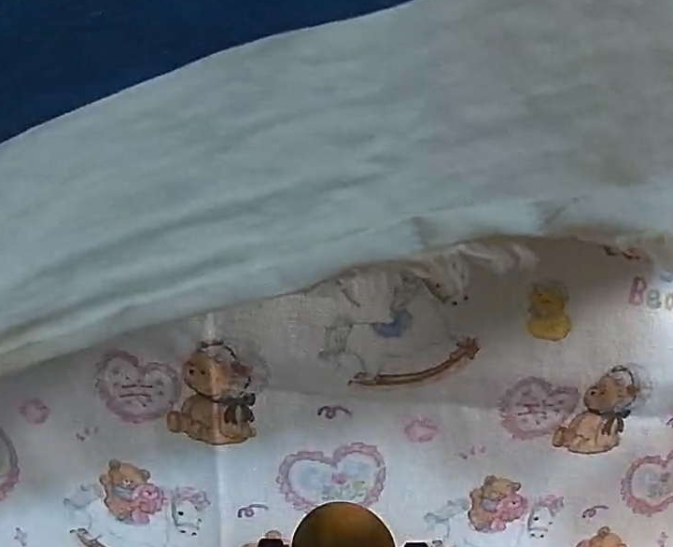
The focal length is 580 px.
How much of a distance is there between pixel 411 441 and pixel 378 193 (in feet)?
0.355

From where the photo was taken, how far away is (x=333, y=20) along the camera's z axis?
3.64 inches

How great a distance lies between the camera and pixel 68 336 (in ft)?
0.329

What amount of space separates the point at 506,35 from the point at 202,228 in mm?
59

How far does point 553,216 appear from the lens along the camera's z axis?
7.9 centimetres

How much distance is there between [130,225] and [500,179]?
0.062 meters

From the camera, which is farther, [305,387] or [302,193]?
[305,387]

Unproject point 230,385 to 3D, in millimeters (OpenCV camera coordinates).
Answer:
(-32, 33, 169)

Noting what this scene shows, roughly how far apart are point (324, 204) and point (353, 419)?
9.7 centimetres

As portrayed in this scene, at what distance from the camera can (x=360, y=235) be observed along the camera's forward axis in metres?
0.096

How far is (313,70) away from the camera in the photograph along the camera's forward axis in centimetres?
9.4

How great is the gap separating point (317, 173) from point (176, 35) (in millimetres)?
36

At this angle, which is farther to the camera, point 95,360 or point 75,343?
point 95,360

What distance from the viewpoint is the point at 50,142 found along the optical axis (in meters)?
0.096

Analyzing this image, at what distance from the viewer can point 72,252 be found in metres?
0.098

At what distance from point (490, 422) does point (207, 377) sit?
9.1 centimetres

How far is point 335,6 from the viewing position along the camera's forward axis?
0.301 ft

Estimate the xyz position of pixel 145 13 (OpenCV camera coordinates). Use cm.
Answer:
(-3.4, -4.9, 9.3)

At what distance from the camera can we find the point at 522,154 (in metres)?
0.081

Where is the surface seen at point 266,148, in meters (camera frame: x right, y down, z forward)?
(-0.012, -0.022, 0.096)

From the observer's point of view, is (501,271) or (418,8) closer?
(418,8)
